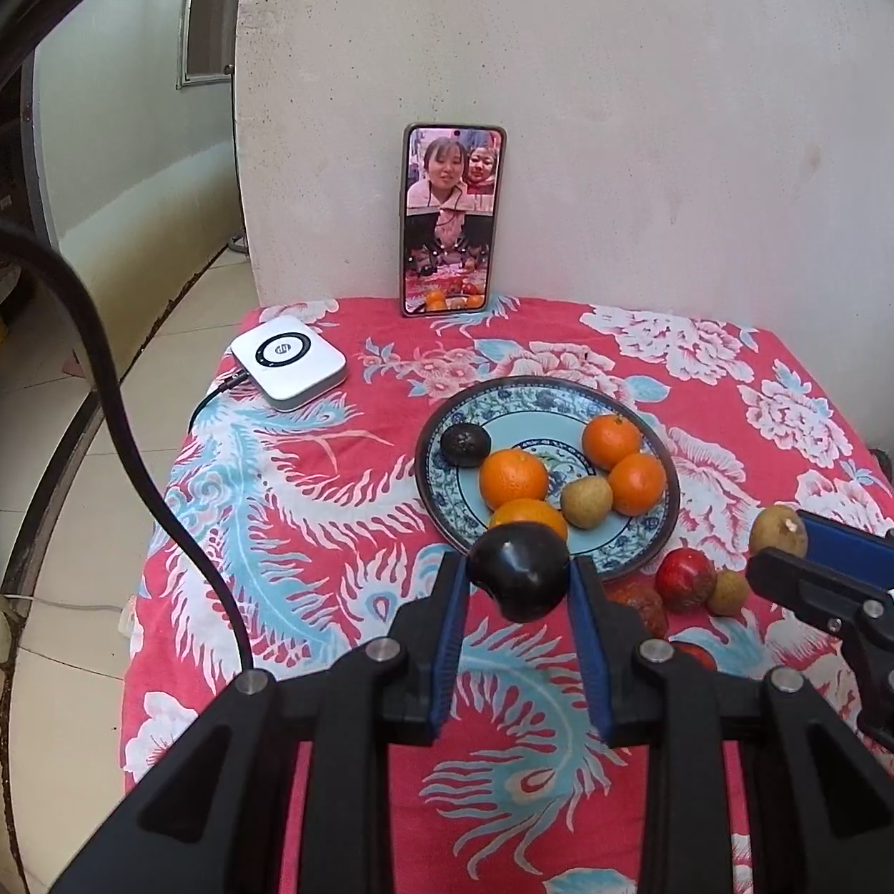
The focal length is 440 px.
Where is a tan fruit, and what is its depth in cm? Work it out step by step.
Location: (585, 499)
Edge pixels: (579, 479), (595, 526)
Size in the image = √((595 − 579)² + (526 − 479)²) = 50 px
Actual size ≈ 2.5 cm
Distance from the camera = focal length × actual size ÷ size in the image = 440 × 2.5 ÷ 50 = 22.0 cm
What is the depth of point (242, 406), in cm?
25.6
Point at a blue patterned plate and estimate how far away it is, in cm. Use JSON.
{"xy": [525, 412], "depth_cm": 28.0}
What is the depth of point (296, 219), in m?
0.286
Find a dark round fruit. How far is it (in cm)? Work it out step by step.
Location: (466, 444)
Edge pixels: (439, 444), (491, 444)
Size in the image = 491 − 439 = 52 px
Actual size ≈ 2.8 cm
Distance from the camera = focal length × actual size ÷ size in the image = 440 × 2.8 ÷ 52 = 23.7 cm
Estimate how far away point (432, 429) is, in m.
0.245
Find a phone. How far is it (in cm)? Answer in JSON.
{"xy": [450, 174], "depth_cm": 27.3}
